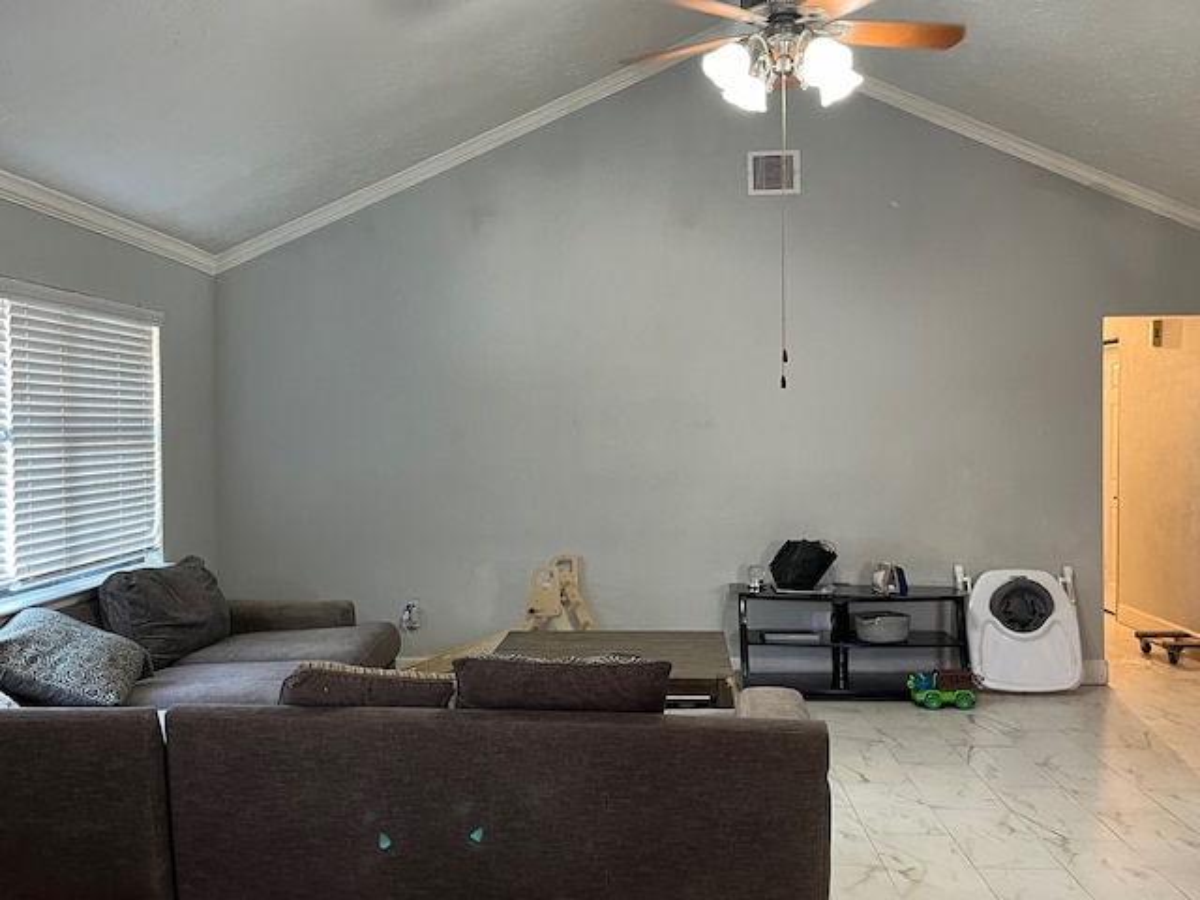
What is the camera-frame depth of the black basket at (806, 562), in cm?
541.0
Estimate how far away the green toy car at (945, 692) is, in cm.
522.3
